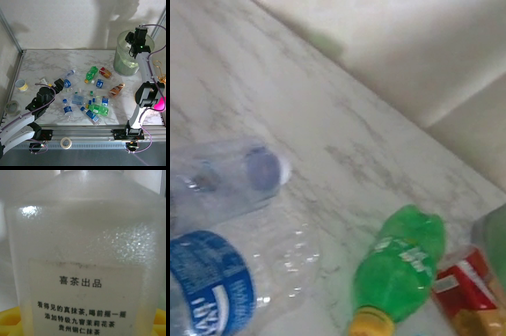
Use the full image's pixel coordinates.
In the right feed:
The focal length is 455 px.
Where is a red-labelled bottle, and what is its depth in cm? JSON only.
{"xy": [465, 301], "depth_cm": 43.6}
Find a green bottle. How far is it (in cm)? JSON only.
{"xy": [400, 271], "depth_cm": 36.2}
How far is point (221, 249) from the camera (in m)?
0.249
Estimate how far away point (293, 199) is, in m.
0.406
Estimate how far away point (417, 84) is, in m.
0.632
